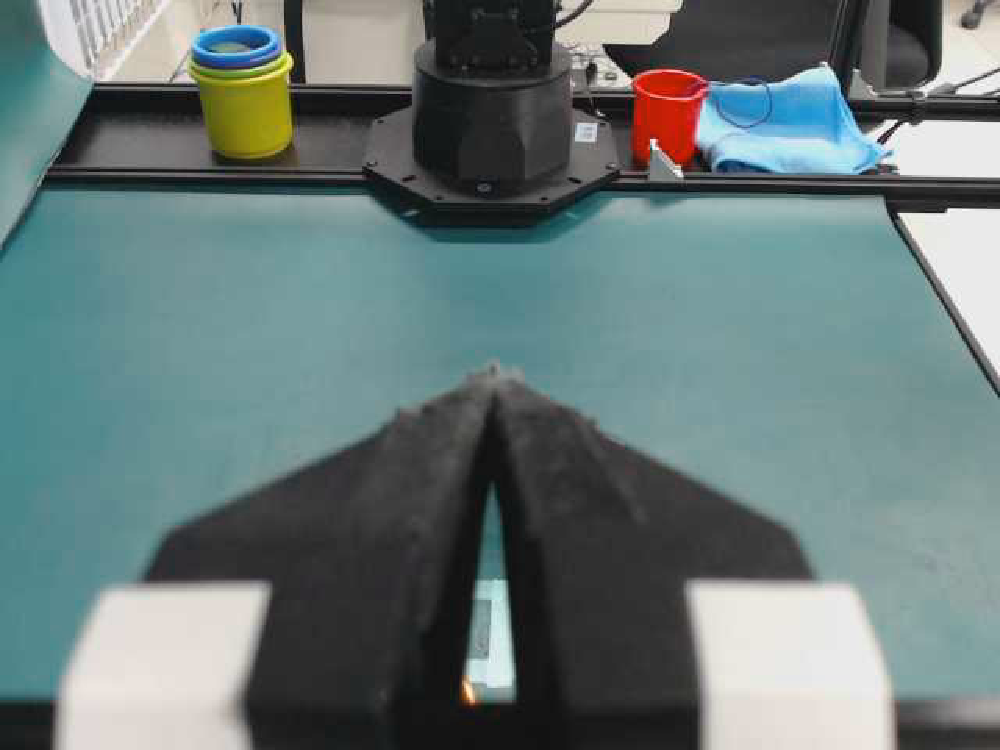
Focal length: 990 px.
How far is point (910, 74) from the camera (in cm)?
179.6
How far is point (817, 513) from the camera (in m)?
0.099
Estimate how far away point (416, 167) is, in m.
0.837
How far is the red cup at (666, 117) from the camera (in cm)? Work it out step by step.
Physical span ≈ 5.7 cm
Opposite edges: (633, 117), (697, 117)
Apparent span = 697 - 633 = 64 px
Distance = focal length * physical span / apparent span = 990 * 5.7 / 64 = 88.2 cm
